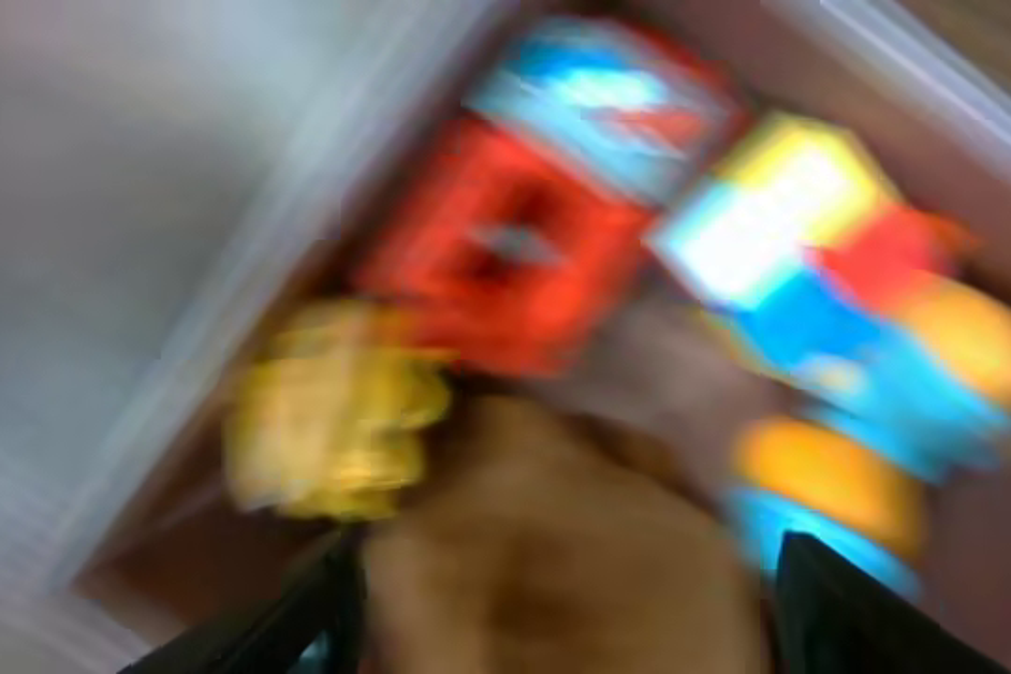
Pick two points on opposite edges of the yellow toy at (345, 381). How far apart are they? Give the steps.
Actual size: about 5.4 cm
Edge pixels: (311, 518), (365, 302)
Apparent size = sqrt((365 - 311)^2 + (518 - 302)^2) = 223 px
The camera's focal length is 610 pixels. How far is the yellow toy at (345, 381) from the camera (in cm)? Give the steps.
Distance from the camera = focal length * actual size / apparent size = 610 * 5.4 / 223 = 14.8 cm
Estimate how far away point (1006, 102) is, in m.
0.206
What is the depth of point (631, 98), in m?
0.151
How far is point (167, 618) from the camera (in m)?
0.151
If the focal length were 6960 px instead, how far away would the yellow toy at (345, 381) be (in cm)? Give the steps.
Distance from the camera = focal length * actual size / apparent size = 6960 * 5.4 / 223 = 168.5 cm
